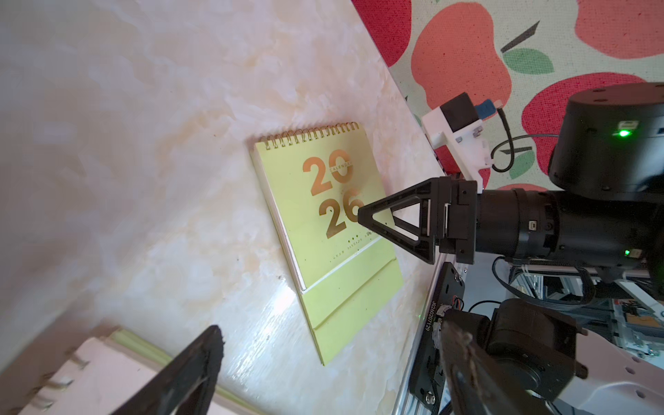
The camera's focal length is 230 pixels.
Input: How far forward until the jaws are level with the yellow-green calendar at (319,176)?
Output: roughly 17 cm
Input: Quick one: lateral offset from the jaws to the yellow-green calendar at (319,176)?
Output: 1 cm left
